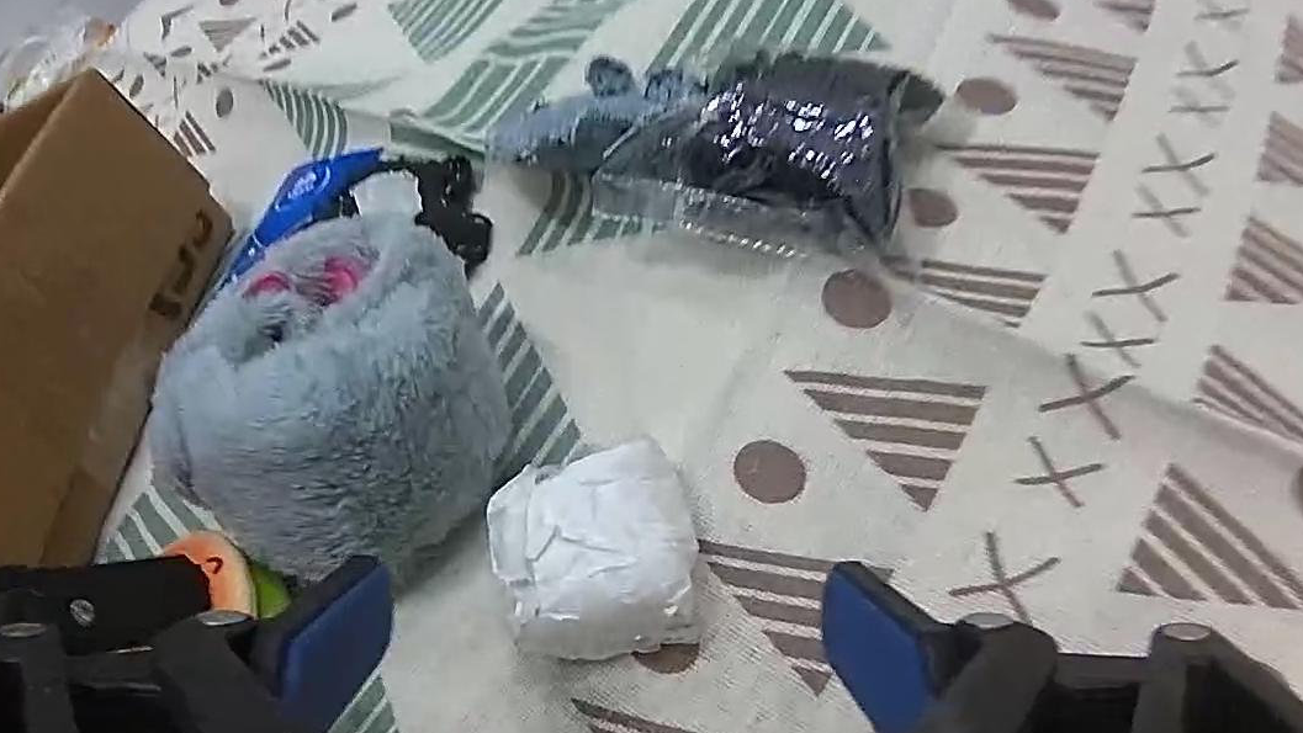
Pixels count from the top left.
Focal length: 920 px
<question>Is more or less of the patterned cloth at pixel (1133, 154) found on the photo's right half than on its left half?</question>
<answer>More</answer>
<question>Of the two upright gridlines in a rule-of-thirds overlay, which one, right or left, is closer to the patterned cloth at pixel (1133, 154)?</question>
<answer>Right</answer>
